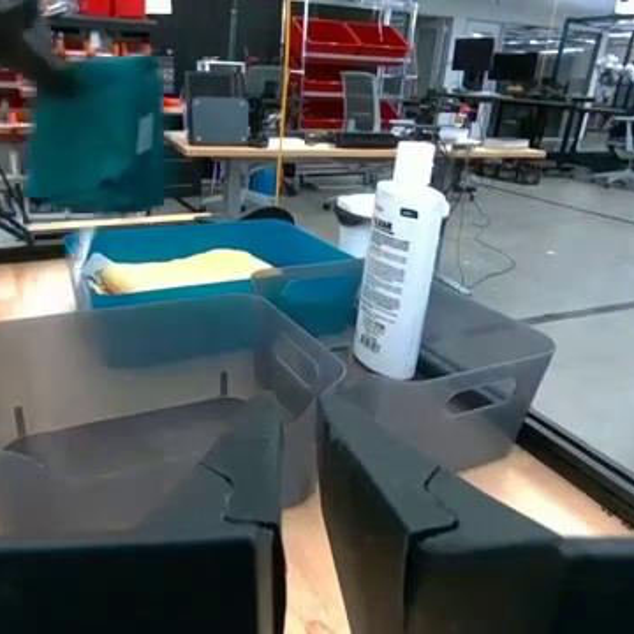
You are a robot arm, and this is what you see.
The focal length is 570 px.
Input: Would you mind estimating how wide the dark green cloth is?
Output: 4.3 in
Input: Distance of the white cap at 414,150 from the lens?
Output: 16.1 in
Input: Estimate the camera's range to the dark green cloth.
Output: 19.0 in
